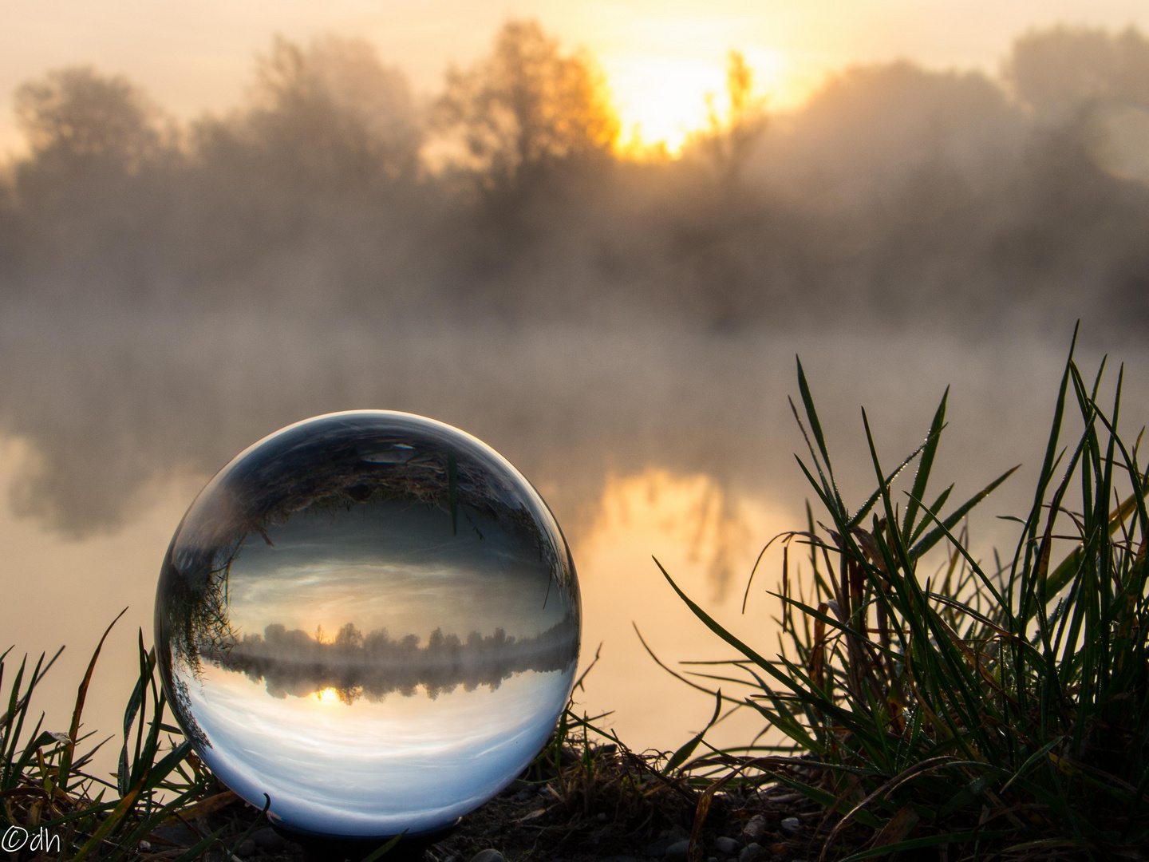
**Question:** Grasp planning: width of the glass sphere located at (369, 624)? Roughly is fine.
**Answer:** Somewhere near 8 cm.

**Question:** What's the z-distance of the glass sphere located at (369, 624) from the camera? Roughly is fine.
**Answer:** It's roughly 23 cm from the lens.

